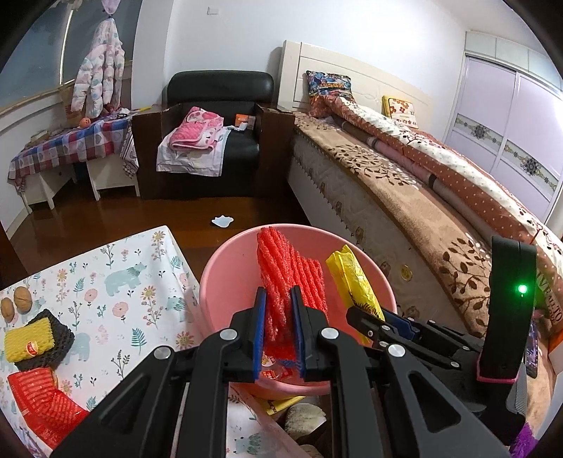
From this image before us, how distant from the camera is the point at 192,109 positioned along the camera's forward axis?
1.13m

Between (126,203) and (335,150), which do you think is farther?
(126,203)

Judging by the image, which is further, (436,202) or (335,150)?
(335,150)

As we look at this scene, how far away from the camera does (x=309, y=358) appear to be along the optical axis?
0.07m

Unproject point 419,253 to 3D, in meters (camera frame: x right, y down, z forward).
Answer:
(0.314, 0.032, 0.414)

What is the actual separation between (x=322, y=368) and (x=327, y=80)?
1804 millimetres

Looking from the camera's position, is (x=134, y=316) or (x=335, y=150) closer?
(x=134, y=316)

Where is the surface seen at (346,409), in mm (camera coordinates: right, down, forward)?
(18, 45, 42)

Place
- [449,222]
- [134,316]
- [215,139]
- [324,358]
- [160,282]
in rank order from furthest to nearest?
1. [215,139]
2. [449,222]
3. [160,282]
4. [134,316]
5. [324,358]

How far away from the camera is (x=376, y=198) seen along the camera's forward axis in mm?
559

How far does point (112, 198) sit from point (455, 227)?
177.9 cm

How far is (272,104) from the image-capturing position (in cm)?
138.9

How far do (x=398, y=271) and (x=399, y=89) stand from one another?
202.8 cm

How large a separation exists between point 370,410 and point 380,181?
65.3 cm

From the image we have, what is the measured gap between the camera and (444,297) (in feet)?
1.13

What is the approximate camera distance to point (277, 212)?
1.24 meters

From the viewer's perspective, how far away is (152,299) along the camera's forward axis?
0.719 feet

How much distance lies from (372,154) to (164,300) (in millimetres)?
877

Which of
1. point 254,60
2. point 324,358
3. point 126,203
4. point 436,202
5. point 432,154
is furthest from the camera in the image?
point 254,60

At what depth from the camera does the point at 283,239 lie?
155 mm

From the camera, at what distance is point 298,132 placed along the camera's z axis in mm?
1088

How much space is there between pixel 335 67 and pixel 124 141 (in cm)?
162.6

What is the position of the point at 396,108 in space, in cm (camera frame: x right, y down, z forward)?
(106.9, -119.6, 151.1)
